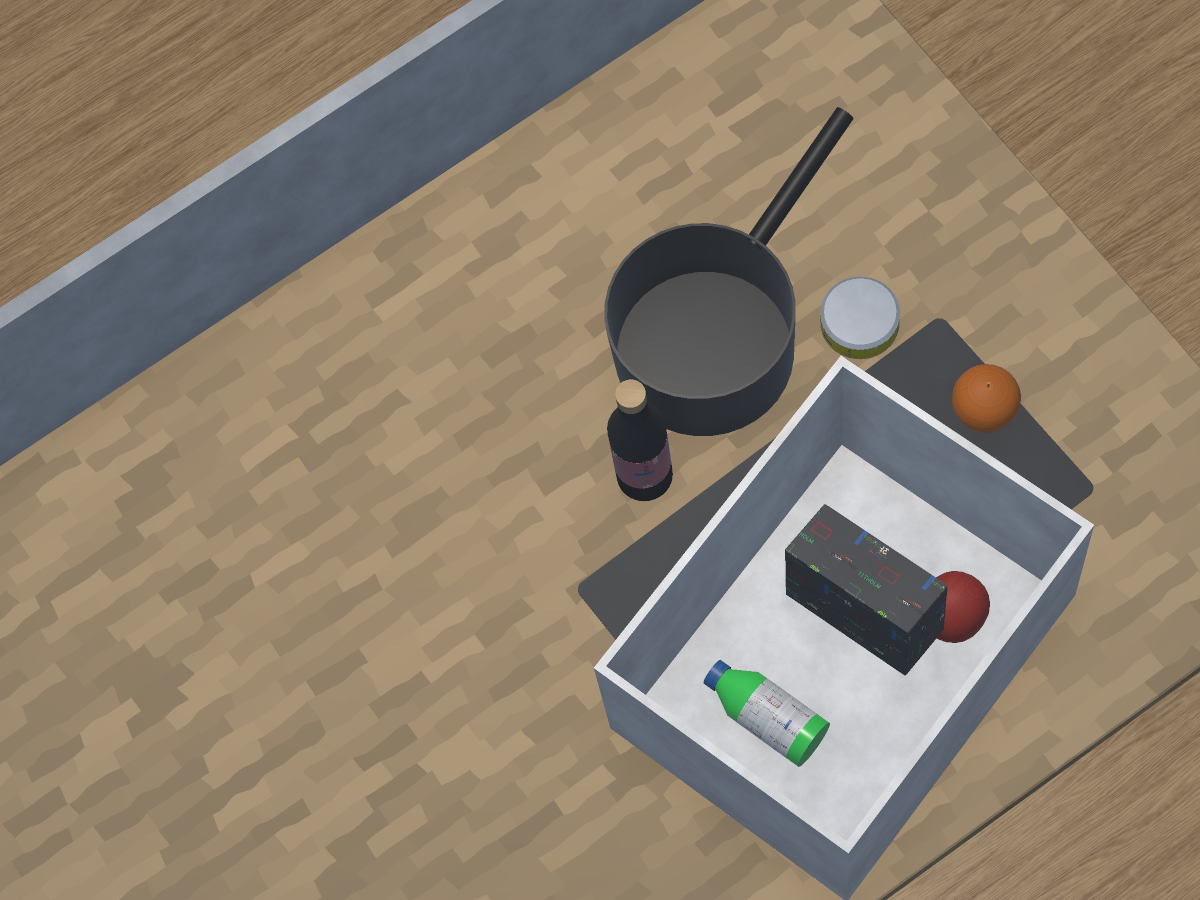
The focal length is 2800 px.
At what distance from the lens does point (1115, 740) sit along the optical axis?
140.96 inches

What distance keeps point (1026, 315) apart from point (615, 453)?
0.49m

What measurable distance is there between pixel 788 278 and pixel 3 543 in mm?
887

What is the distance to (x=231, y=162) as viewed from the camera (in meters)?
2.86

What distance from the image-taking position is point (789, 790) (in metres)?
2.84

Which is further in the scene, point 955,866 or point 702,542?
point 955,866

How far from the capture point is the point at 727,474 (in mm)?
2972

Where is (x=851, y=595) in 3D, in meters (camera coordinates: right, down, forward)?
(0.245, 0.142, 2.726)

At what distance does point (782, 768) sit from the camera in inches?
112.23

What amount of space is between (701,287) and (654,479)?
0.25m

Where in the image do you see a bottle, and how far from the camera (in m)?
(639, 444), 2.829 m

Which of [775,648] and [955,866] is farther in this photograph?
[955,866]

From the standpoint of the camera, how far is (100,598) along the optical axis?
297.7 cm

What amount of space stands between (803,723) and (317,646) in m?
0.52

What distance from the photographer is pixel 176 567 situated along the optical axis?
9.787 ft

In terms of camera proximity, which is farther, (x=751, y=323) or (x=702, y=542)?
(x=751, y=323)

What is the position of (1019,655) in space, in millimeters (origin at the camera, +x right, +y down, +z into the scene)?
(419, 205, 2800)

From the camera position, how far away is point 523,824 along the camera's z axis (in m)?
2.85
